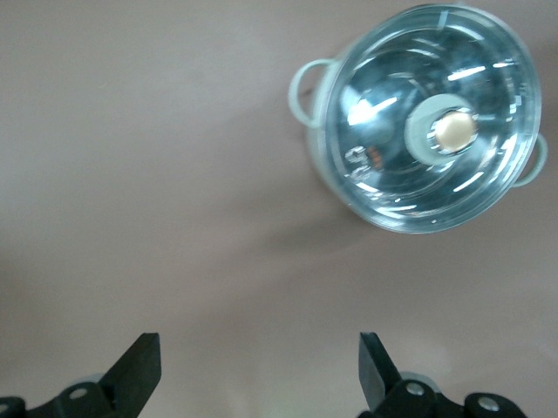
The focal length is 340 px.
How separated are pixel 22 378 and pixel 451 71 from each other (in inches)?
32.15

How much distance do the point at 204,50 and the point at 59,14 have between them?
0.631ft

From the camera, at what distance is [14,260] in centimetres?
52.5

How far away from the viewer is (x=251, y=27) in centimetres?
45.7

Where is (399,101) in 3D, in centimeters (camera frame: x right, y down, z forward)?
(15.5, -14.7, 44.3)

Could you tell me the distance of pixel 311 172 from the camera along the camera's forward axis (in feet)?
1.673

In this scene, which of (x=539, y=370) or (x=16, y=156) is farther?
(x=539, y=370)

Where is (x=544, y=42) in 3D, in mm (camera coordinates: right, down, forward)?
(372, -242, 476)

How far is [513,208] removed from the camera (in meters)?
0.537

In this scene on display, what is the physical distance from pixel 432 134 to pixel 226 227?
1.067 feet

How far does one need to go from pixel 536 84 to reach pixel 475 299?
364 millimetres

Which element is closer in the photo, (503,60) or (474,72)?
(503,60)

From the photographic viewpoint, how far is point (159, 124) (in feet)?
1.586

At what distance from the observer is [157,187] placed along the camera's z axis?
505 millimetres

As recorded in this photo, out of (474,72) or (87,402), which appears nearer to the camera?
(87,402)

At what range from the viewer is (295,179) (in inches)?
20.14

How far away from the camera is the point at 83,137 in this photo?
1.582 ft
